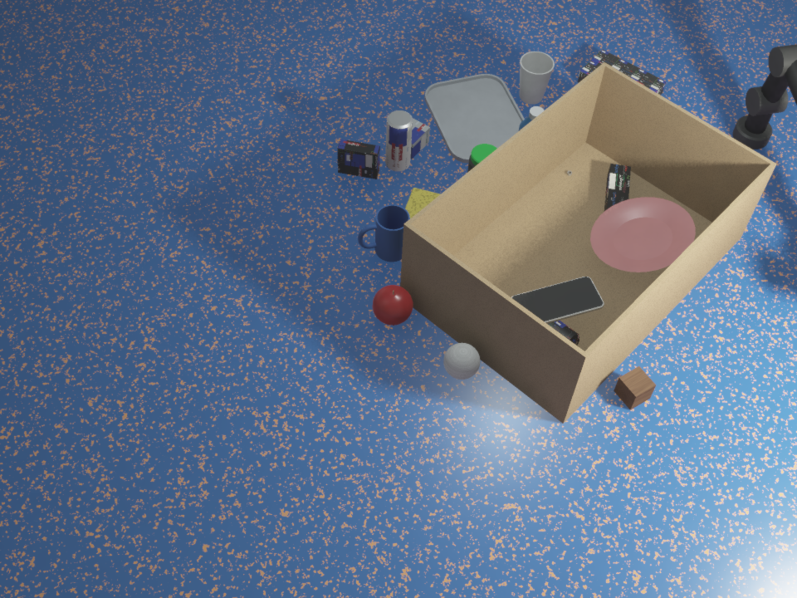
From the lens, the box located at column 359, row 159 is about 2.1 m away.
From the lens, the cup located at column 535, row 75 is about 2.2 m away.
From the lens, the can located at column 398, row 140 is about 2.1 m away.
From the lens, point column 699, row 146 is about 2.0 m away.
